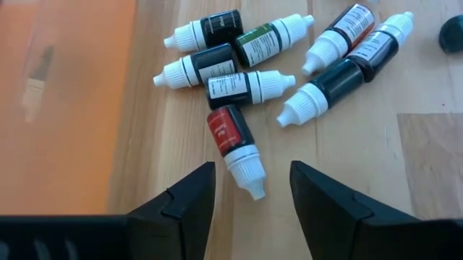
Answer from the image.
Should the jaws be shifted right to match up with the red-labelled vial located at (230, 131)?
no
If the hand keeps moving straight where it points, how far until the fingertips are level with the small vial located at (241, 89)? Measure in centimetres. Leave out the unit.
2.5
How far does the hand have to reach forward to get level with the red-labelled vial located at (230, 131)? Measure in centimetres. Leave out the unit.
1.2
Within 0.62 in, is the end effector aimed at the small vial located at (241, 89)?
no
